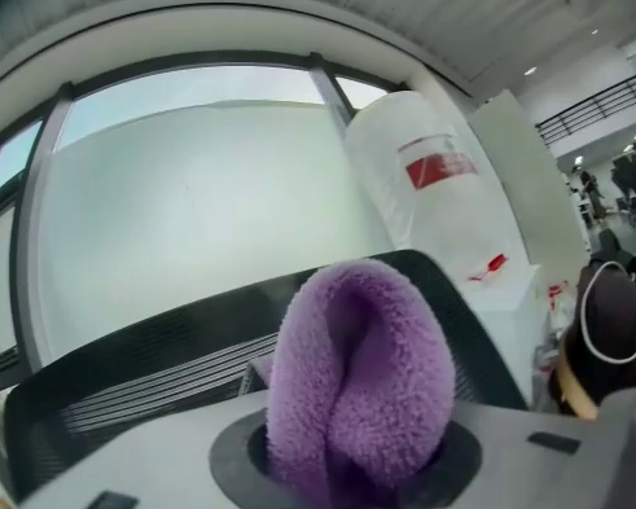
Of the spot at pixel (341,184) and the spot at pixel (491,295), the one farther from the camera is the spot at pixel (341,184).
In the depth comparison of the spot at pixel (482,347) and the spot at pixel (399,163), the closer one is the spot at pixel (482,347).
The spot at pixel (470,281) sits 0.330 metres from the camera.
